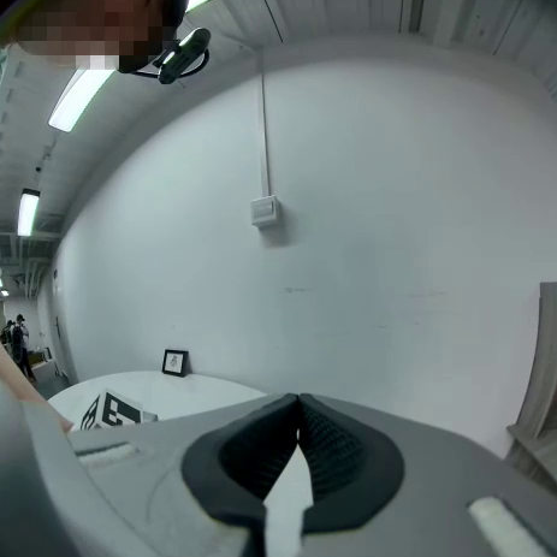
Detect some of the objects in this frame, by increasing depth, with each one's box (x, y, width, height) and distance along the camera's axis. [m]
1. white switch box: [250, 196, 30, 33]; 0.534 m
2. white desk: [49, 372, 216, 57]; 0.547 m
3. small black picture frame: [162, 350, 27, 28]; 0.707 m

